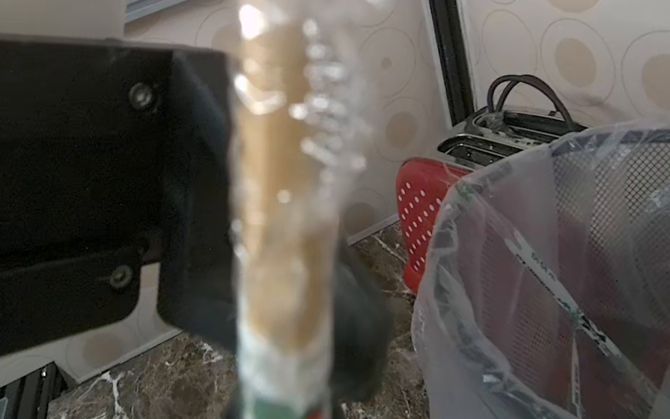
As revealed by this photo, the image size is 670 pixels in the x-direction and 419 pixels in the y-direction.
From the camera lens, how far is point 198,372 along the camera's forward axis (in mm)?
673

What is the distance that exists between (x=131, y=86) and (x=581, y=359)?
0.33 metres

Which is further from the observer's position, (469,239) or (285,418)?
(469,239)

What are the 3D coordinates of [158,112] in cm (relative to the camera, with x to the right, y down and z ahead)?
(-4.5, -2.3, 12.0)

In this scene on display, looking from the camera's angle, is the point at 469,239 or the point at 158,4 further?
the point at 158,4

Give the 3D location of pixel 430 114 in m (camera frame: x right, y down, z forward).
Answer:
(0.156, -0.152, 0.847)

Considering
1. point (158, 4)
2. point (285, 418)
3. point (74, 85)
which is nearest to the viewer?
point (285, 418)

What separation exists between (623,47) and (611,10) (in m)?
0.04

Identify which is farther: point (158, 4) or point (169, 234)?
point (158, 4)

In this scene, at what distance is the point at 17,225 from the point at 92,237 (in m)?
0.02

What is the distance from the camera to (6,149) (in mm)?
99

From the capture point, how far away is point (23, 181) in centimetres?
10.5

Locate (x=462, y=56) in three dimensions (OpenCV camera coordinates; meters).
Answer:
(0.198, -0.228, 0.791)

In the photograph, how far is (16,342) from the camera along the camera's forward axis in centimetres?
11.4

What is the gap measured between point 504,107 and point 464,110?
0.807 ft

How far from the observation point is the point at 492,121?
58.2 centimetres

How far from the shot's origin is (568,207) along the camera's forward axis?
38.1 cm

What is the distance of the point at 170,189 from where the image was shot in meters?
0.13

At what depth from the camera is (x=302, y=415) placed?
0.211 feet

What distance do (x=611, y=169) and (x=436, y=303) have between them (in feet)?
0.57

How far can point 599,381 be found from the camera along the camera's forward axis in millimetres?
356

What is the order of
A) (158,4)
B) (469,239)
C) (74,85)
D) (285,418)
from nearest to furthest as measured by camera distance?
(285,418), (74,85), (469,239), (158,4)

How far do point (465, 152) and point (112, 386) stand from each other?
1.760 feet
